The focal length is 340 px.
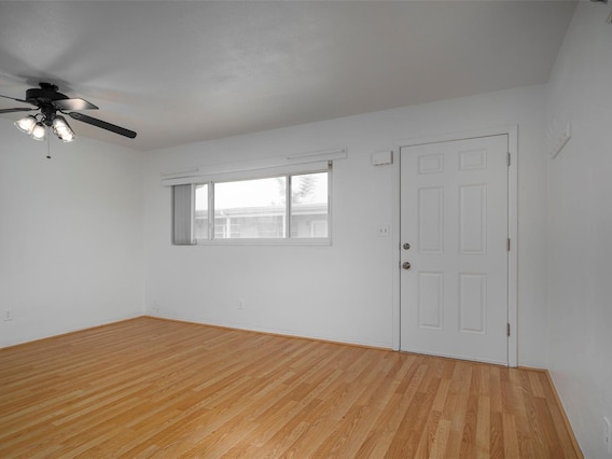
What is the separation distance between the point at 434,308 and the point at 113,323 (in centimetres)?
441

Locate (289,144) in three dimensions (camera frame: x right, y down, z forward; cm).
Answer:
(-20, -106, 419)

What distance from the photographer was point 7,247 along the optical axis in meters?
3.95

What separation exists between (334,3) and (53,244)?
4422mm

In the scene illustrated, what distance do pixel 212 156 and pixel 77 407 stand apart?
10.8 feet

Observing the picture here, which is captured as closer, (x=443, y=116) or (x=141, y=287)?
(x=443, y=116)

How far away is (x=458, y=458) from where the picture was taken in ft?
5.86

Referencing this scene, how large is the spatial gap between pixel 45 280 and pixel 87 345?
1.07m

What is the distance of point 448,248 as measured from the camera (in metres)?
3.30

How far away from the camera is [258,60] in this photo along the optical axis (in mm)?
2592

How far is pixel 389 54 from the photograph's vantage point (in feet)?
8.23

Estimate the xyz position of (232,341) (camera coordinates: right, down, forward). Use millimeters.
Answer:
(-874, 1327, 4017)

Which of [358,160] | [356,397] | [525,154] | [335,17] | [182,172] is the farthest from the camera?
[182,172]

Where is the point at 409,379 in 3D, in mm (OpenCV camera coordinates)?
(878, 1264, 2800)

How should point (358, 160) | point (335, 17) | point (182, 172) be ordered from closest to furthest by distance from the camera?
point (335, 17)
point (358, 160)
point (182, 172)

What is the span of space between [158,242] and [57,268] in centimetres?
131

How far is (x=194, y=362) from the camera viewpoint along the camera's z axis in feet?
10.9

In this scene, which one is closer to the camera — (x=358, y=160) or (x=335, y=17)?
(x=335, y=17)

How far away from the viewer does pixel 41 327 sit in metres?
4.22

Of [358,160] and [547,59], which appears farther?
[358,160]

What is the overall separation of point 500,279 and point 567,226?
1014 millimetres

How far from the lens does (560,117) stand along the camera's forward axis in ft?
7.72

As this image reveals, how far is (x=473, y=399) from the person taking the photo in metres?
2.43
